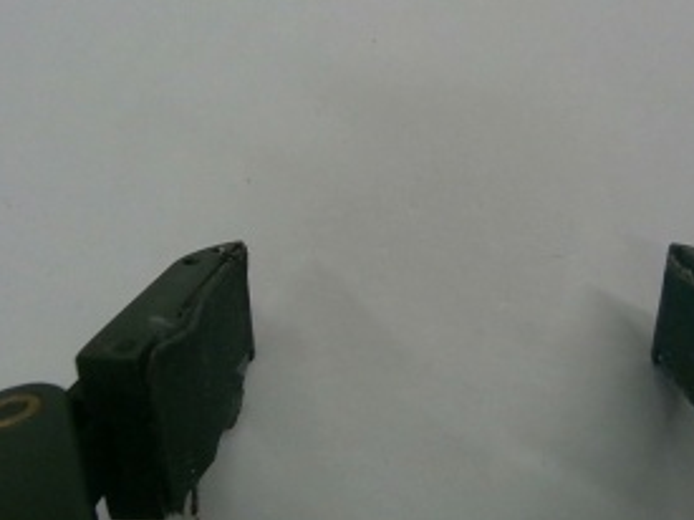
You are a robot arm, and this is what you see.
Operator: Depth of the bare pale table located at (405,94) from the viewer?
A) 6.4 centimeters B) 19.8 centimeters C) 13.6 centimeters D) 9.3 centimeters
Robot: C
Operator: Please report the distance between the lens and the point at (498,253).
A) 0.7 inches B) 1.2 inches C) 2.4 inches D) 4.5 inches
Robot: D
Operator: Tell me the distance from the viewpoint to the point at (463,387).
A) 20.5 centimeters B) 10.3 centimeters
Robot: B
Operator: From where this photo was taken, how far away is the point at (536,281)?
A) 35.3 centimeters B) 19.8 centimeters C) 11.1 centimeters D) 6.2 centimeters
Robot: C
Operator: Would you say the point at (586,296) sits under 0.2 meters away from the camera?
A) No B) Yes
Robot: B
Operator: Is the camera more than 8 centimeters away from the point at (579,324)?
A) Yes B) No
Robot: A
